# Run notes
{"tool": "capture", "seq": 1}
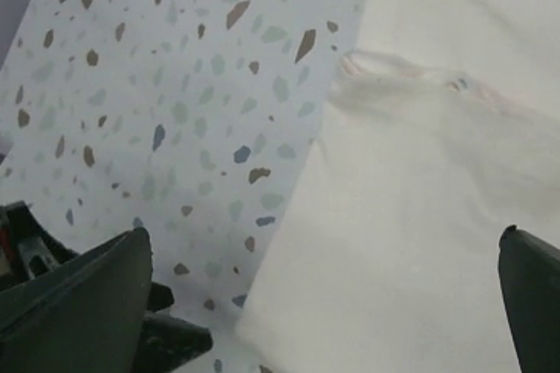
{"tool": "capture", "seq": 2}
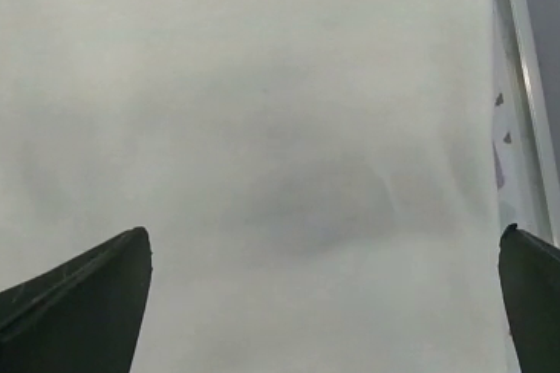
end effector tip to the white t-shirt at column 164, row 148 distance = 9.2 centimetres
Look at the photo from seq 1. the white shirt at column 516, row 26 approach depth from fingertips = 20.7 centimetres
